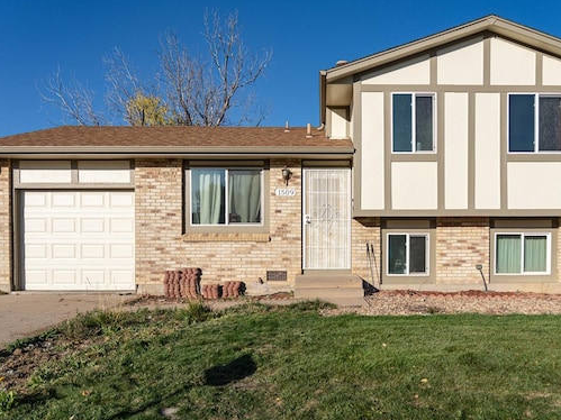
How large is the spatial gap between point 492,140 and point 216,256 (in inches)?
264

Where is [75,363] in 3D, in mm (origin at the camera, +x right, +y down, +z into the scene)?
(-2336, 1756, 4642)

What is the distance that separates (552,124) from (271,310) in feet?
24.2

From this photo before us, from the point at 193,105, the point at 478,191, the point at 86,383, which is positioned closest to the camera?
the point at 86,383

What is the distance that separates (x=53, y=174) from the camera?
9573 millimetres

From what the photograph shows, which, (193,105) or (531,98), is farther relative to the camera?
(193,105)

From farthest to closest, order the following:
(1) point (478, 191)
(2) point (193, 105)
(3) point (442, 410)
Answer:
(2) point (193, 105), (1) point (478, 191), (3) point (442, 410)

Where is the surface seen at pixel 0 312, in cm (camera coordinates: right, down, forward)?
(-510, 188, 747)

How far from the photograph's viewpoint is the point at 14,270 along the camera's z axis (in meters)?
9.41

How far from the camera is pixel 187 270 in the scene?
921cm

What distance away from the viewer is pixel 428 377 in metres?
4.10

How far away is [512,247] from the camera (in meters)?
9.37

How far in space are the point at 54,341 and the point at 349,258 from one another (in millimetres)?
6083

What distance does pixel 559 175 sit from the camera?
873 centimetres

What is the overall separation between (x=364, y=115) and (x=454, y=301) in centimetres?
438

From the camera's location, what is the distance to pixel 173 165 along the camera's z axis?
942cm

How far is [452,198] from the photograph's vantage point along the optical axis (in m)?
8.83

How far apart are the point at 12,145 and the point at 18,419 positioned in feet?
24.8

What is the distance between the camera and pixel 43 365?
4.66 m

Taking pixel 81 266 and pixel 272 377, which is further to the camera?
pixel 81 266

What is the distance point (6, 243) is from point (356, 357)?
858 cm

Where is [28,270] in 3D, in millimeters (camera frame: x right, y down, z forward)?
(-5867, 1408, 9556)
